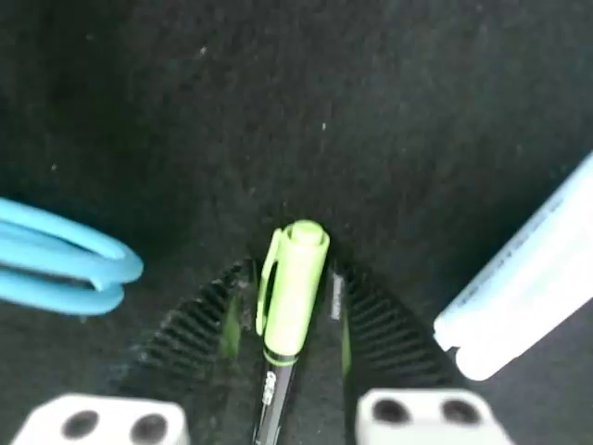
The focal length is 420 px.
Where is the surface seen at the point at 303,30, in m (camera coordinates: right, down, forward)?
(0.003, -0.040, 0.090)

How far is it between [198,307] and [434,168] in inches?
2.64

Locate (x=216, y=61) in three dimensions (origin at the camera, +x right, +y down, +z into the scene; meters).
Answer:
(-0.017, -0.035, 0.095)

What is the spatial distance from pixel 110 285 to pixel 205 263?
1.01 inches

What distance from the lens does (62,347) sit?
0.144 meters

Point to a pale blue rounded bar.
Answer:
[524, 283]

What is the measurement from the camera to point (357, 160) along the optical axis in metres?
0.104

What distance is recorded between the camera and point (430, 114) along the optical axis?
9.7cm

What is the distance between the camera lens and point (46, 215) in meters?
0.111

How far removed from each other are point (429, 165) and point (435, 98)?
0.016 meters

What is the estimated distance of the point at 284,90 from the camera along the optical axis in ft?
0.316

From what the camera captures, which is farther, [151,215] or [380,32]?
[151,215]

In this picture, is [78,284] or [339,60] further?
[78,284]

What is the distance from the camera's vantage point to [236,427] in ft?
0.526

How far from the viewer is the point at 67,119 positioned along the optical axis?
10.3cm

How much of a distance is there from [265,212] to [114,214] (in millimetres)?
42

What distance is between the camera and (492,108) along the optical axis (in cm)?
9.5
